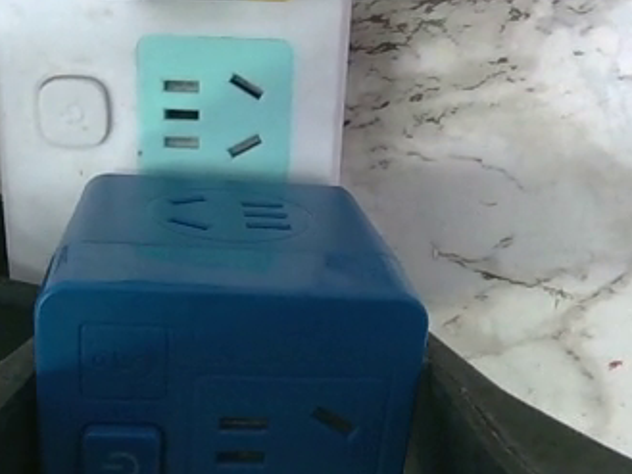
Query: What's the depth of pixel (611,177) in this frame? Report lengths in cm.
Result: 18.1 cm
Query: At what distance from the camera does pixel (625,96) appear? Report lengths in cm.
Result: 17.5 cm
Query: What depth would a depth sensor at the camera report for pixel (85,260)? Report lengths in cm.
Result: 11.3 cm
